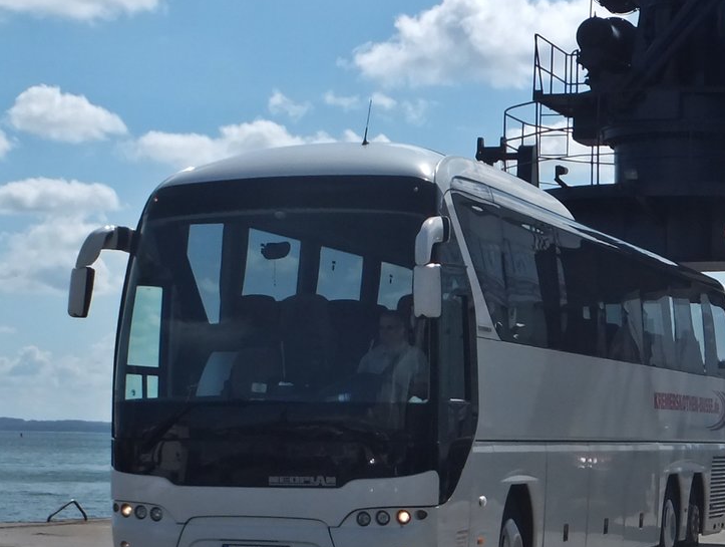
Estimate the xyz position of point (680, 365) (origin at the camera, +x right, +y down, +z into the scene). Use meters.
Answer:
(3.89, 1.13, 19.48)

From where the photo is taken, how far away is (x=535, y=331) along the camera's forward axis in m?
14.1

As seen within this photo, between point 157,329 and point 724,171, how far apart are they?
13.6m

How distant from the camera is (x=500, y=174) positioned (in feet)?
47.0

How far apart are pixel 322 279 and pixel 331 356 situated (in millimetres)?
590

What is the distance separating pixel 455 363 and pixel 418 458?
2.98 ft

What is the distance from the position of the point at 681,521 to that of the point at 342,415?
8.88 metres

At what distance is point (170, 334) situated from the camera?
39.7ft

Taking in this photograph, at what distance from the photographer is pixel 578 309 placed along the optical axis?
50.7 feet

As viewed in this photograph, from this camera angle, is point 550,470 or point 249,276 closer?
point 249,276

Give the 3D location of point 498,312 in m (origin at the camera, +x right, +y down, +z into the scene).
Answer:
(1.13, 0.32, 13.17)

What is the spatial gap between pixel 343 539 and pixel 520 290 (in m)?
3.31

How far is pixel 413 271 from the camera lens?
1168 centimetres

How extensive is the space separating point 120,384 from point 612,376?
20.0ft

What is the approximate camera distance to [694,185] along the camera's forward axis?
22.8 metres

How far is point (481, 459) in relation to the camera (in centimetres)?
1254

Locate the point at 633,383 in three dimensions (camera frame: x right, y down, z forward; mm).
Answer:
(2931, 1195, 17242)

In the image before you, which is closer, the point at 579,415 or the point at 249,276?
the point at 249,276

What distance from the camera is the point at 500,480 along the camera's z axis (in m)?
13.0

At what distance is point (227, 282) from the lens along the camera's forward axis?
12127 mm

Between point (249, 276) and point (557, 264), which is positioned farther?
point (557, 264)
